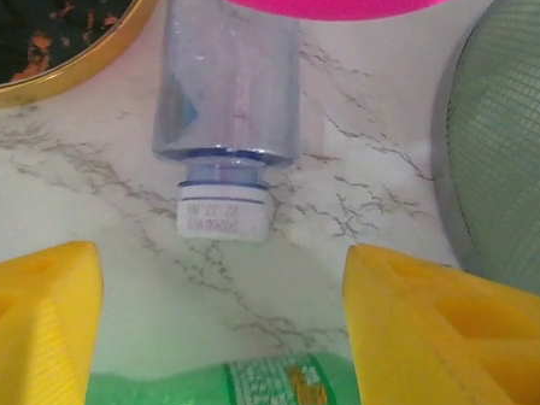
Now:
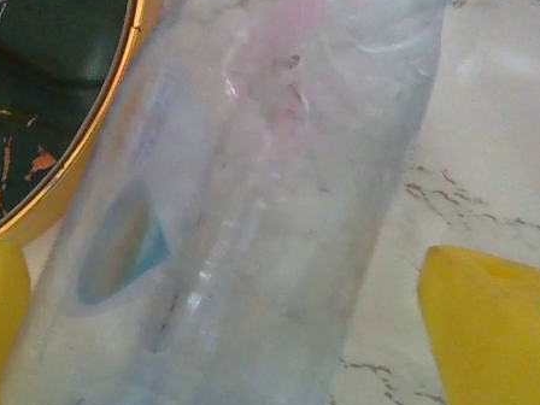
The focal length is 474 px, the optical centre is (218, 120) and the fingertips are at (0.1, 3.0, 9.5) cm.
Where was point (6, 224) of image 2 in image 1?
[91, 51]
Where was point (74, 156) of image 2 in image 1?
[127, 18]
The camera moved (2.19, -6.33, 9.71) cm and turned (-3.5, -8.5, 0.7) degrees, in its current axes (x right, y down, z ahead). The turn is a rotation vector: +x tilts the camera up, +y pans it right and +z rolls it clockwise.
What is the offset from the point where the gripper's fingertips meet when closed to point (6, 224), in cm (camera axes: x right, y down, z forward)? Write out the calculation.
In image 1: (91, 51)
Lens distortion: small
With the camera's turn undone = (91, 51) rotated by (3.5, 8.5, -0.7) degrees = (162, 25)
Shift in y = 25 − 224 = -199 px
Pixels from centre = 25 − 120 = -95 px
Depth = (focal length × move down − pixels from centre × move ahead) ÷ shift = (474 × (-6.33) − (-95) × 9.71) ÷ (-199) = (-3000.42 − (-922.45)) ÷ (-199) = -2077.97 ÷ (-199) = 10.4 cm
Right of the camera = (x − centre x) × depth ÷ focal length = (6 − 218) × 10.4 ÷ 474 = -4.7 cm
Down from the camera = (y − centre y) × depth ÷ focal length = (224 − 120) × 10.4 ÷ 474 = 2.3 cm
From the fingertips = (right, down, depth) − fingertips = (-4.7, 2.3, 10.4) − (0.1, 3.0, 9.5) = (-4.8, -0.7, 0.9) cm
If I closed now, would that point be between the fingertips? maybe
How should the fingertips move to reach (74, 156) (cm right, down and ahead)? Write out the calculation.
In image 1: (127, 18)
Lens distortion: small
With the camera's turn undone = (127, 18) rotated by (3.5, 8.5, -0.7) degrees = (196, -10)
Shift in y = -10 − 156 = -166 px
Pixels from centre = -10 − 120 = -130 px
Depth = (focal length × move down − pixels from centre × move ahead) ÷ shift = (474 × (-6.33) − (-130) × 9.71) ÷ (-166) = (-3000.42 − (-1262.3)) ÷ (-166) = -1738.12 ÷ (-166) = 10.5 cm
Right of the camera = (x − centre x) × depth ÷ focal length = (74 − 218) × 10.5 ÷ 474 = -3.2 cm
Down from the camera = (y − centre y) × depth ÷ focal length = (156 − 120) × 10.5 ÷ 474 = 0.8 cm
From the fingertips = (right, down, depth) − fingertips = (-3.2, 0.8, 10.5) − (0.1, 3.0, 9.5) = (-3.3, -2.2, 1.0) cm
If I closed now, would that point be between the fingertips? no
